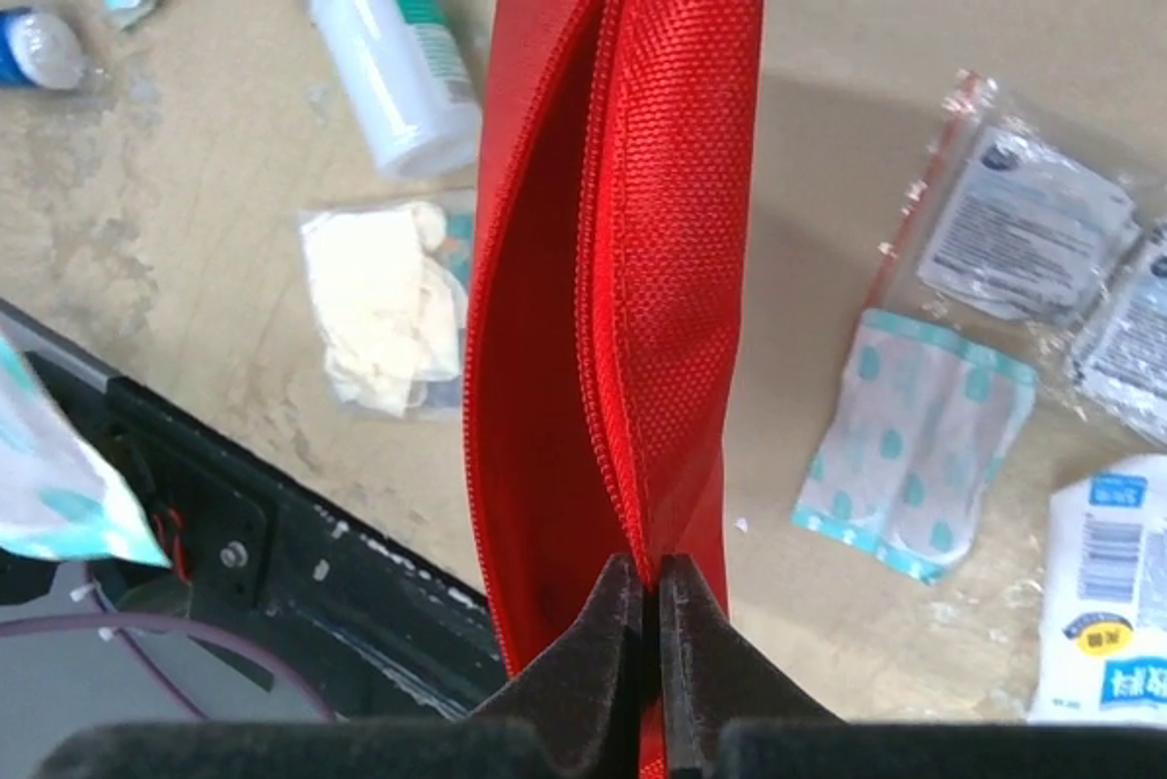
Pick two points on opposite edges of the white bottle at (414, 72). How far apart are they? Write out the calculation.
Real size ≈ 4.2 cm
Opposite edges: (352, 99), (460, 53)
Apparent size = sqrt((460 - 352)^2 + (99 - 53)^2) = 117 px
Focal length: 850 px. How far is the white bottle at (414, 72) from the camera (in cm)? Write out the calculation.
Distance from the camera = focal length * real size / apparent size = 850 * 4.2 / 117 = 30.5 cm
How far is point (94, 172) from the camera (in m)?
0.425
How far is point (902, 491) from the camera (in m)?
0.301
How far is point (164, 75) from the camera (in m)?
0.388
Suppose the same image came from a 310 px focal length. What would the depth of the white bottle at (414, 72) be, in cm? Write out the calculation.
Distance from the camera = focal length * real size / apparent size = 310 * 4.2 / 117 = 11.1 cm
